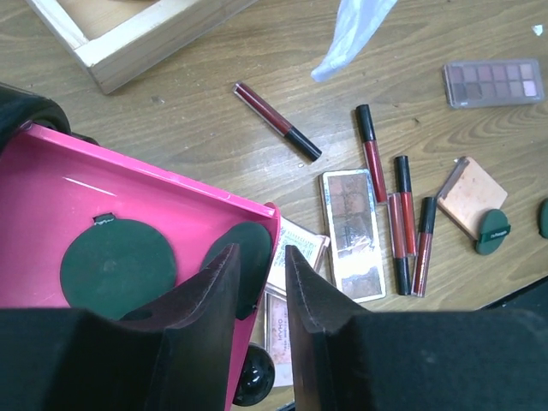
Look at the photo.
- How far back from the lens is the spot at pixel (288, 62)? Use cm. Round it.
- 34 centimeters
- Need the farther of the spot at pixel (407, 135) and the spot at pixel (38, 253) from the camera.
- the spot at pixel (407, 135)
- Is the spot at pixel (446, 238) in excess of 20 centimeters from the lens? Return a boolean.
- true
- Guess how far the spot at pixel (223, 24) is from the lens. Use cm. Round it.
- 32 centimeters
- i need the depth for the spot at pixel (374, 24)
Use cm. Round it.
- 14 centimeters
- From the camera, how far is the spot at pixel (308, 128)? Use cm. Round it.
- 33 centimeters
- The spot at pixel (446, 238) from the spot at pixel (38, 253), distance? Use cm. Round it.
- 36 centimeters
